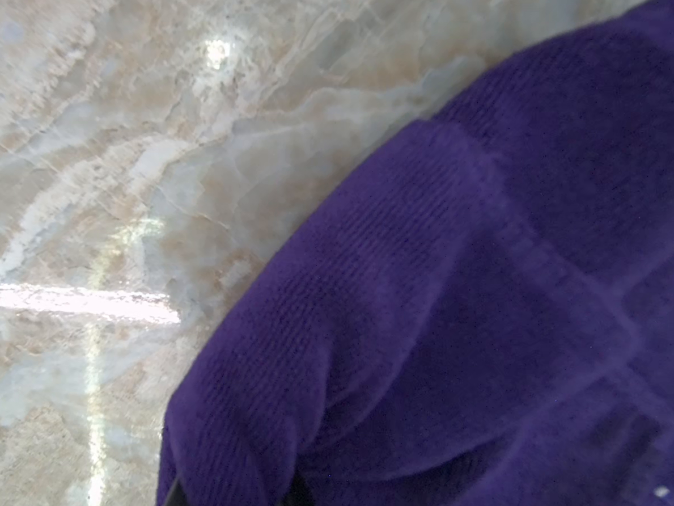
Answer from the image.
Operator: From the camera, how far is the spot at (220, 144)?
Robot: approx. 10 cm
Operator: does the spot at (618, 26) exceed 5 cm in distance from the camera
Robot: yes
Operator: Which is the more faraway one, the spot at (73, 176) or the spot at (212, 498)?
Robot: the spot at (73, 176)
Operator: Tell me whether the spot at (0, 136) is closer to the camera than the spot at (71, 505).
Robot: yes
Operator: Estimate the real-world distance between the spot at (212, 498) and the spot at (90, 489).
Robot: approx. 11 cm
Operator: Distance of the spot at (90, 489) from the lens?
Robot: approx. 13 cm
